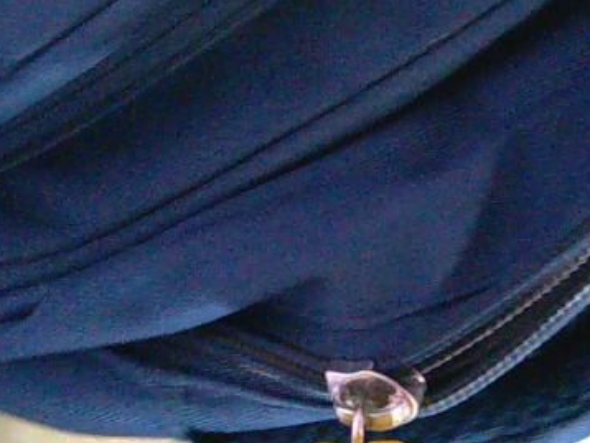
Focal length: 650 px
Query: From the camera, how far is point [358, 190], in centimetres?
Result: 12.1 centimetres
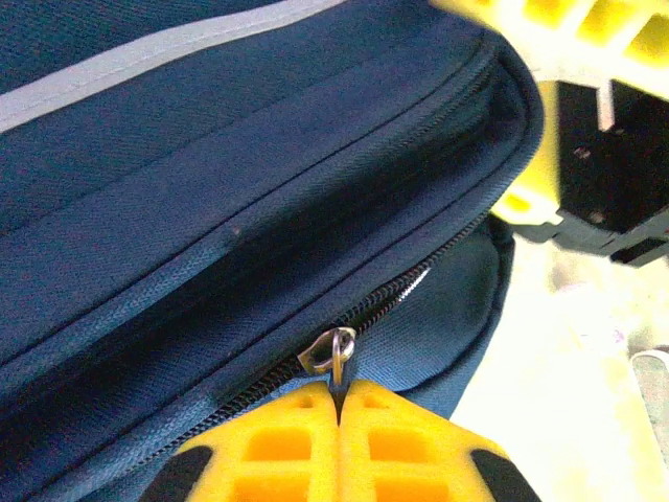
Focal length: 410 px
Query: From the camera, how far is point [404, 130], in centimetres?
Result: 9.8 centimetres
